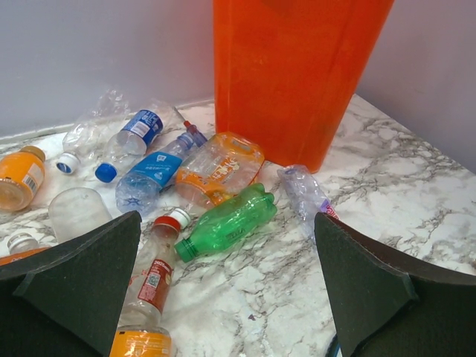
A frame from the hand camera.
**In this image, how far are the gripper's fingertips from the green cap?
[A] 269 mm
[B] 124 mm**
[A] 269 mm

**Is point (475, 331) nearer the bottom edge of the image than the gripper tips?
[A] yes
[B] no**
[A] yes

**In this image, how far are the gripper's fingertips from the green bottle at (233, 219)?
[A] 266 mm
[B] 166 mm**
[A] 266 mm

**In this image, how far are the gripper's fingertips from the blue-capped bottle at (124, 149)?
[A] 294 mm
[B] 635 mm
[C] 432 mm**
[C] 432 mm

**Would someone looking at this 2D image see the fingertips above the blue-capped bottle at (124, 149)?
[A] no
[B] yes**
[A] no

